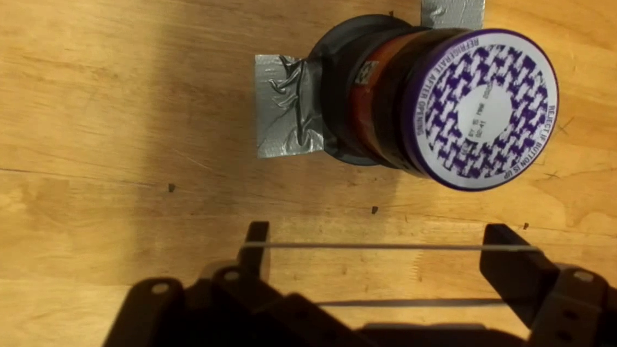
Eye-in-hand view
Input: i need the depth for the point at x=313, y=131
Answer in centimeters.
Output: 28.4
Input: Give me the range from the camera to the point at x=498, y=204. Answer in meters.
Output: 0.329
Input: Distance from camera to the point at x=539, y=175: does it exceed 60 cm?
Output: no
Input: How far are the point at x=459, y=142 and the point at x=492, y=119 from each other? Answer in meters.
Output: 0.016
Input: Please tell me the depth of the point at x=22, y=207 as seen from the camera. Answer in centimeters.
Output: 26.0
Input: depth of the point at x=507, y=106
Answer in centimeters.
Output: 16.2
